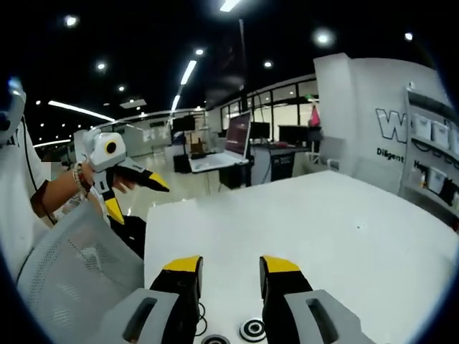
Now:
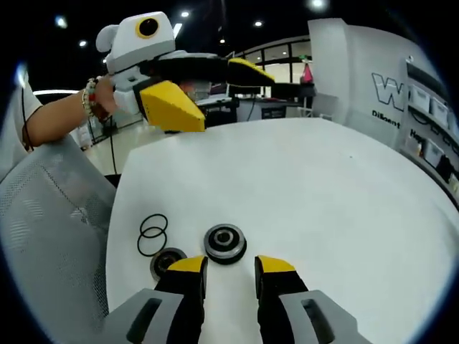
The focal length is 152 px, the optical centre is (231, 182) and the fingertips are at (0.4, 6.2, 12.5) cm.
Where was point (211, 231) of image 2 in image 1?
[244, 323]
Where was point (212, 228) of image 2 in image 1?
[245, 321]
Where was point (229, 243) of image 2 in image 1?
[259, 331]
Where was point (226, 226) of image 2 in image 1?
[256, 319]
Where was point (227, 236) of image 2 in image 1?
[257, 327]
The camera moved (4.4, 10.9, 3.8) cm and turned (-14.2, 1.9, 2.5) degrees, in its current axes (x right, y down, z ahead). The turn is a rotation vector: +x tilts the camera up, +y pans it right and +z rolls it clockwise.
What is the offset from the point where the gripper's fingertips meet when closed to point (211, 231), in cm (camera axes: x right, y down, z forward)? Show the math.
Match in image 1: (244, 323)
Lens distortion: too large to triangulate
Depth by eye ≈ 15.5 cm
Right of the camera ≈ -2.2 cm
Down from the camera ≈ 5.2 cm
Offset = (right, down, depth) - fingertips = (-2.2, 5.2, 15.5) - (0.4, 6.2, 12.5) = (-2.6, -1.0, 3.0) cm
If I closed now, would that point be between the fingertips? no
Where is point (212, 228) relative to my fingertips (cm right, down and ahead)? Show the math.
Match in image 1: (245, 321)
Lens distortion: too large to triangulate
Depth by eye ≈ 15.8 cm
Right of the camera ≈ -2.0 cm
Down from the camera ≈ 5.1 cm
Offset = (right, down, depth) - fingertips = (-2.0, 5.1, 15.8) - (0.4, 6.2, 12.5) = (-2.4, -1.1, 3.3) cm
If I closed now, would that point be between the fingertips? no
